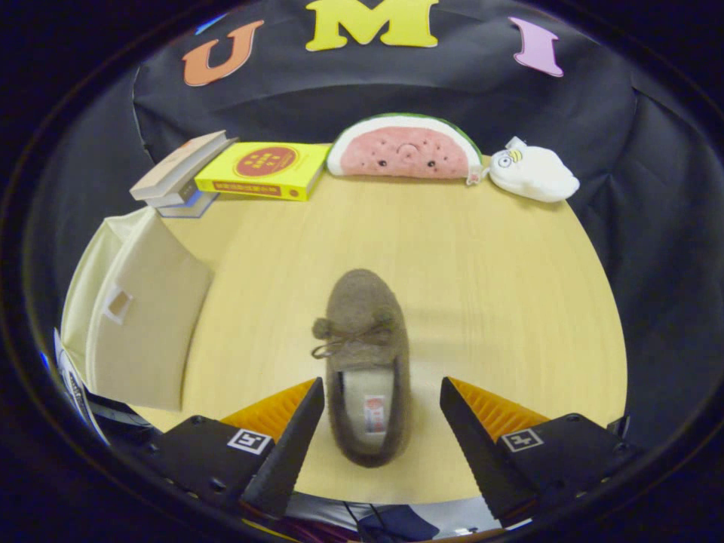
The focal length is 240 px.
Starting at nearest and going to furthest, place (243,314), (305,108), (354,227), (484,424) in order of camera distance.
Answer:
(484,424), (243,314), (354,227), (305,108)

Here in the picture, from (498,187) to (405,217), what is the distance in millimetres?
261

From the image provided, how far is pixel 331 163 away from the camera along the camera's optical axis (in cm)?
44.0

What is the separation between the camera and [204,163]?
447 mm

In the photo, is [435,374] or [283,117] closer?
[435,374]

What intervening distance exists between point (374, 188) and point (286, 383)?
41.3 cm

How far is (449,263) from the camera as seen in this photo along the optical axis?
0.338 meters

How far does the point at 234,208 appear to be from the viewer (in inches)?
17.51

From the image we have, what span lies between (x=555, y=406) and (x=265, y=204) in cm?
61.6

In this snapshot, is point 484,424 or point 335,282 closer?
point 484,424

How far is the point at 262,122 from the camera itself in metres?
0.608

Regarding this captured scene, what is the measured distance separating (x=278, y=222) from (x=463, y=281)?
1.067ft

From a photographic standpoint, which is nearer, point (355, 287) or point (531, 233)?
point (355, 287)

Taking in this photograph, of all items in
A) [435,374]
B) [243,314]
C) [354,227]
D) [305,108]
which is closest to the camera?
[435,374]

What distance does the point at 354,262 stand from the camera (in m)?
0.345

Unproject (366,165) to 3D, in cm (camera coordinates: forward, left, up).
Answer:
(42.5, -0.3, 23.2)

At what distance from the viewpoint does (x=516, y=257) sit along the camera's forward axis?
34.1cm

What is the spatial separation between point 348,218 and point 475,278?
23.4 centimetres

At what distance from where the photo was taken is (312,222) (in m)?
0.401

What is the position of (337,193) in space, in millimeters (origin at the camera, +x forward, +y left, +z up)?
(451, 51, 173)

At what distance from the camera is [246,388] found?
234 millimetres

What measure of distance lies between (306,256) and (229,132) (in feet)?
2.395

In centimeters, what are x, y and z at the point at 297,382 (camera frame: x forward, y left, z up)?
(24.0, 7.6, -14.1)
